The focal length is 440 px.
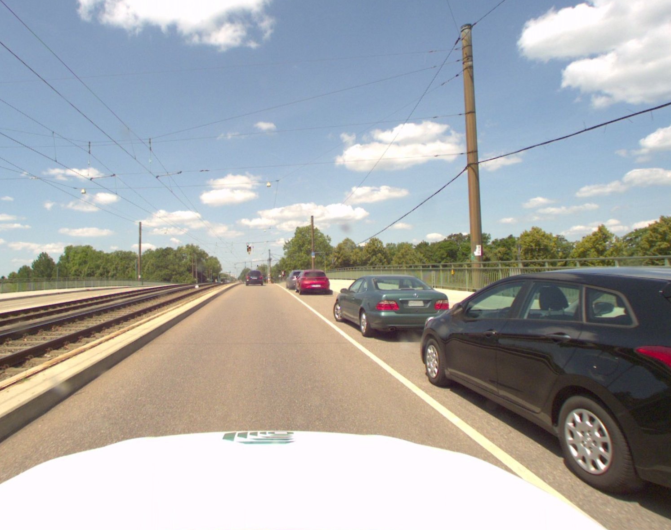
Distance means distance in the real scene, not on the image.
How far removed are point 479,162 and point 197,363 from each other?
16061 mm

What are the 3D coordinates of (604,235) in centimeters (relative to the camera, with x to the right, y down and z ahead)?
(4538, -509, 8694)

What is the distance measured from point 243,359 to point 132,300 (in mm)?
13690

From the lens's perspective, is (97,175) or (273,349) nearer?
(273,349)

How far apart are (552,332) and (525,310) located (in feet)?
1.97

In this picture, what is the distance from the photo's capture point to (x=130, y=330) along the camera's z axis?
8800 millimetres

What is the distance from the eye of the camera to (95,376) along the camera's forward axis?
5.68 m

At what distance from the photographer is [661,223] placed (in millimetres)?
83190

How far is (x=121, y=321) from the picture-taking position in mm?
10598

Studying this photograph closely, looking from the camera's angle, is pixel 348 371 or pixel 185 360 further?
pixel 185 360

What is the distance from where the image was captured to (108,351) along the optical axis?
649 cm

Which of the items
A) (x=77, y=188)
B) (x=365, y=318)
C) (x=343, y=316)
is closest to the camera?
(x=365, y=318)

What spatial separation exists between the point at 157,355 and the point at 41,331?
419cm

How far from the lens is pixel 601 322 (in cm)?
347

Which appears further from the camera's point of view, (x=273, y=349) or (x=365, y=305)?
(x=365, y=305)

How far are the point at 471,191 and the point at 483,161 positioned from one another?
136cm

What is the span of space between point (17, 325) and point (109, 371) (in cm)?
534

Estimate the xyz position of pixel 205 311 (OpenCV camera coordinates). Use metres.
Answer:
(-4.82, 1.67, 15.32)

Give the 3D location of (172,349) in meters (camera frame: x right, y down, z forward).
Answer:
(-3.10, 1.59, 7.79)

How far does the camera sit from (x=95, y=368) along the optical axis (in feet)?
18.8

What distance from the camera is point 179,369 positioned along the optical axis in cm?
638

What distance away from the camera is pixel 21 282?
33550 millimetres

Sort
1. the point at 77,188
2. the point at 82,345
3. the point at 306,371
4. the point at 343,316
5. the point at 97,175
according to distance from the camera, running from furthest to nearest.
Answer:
the point at 77,188 → the point at 97,175 → the point at 343,316 → the point at 82,345 → the point at 306,371
